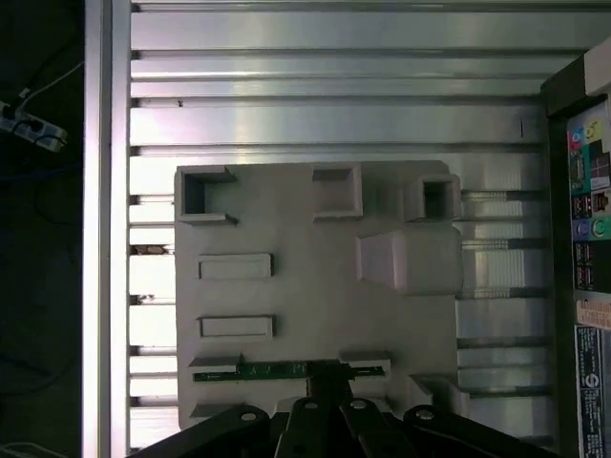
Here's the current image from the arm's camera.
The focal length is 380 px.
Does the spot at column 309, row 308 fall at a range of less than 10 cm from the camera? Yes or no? no
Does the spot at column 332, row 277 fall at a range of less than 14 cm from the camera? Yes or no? no
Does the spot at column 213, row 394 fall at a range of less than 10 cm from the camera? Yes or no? no
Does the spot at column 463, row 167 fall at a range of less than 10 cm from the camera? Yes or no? no
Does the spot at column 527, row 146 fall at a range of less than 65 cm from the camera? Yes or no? yes
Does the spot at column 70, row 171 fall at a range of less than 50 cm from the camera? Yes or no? no
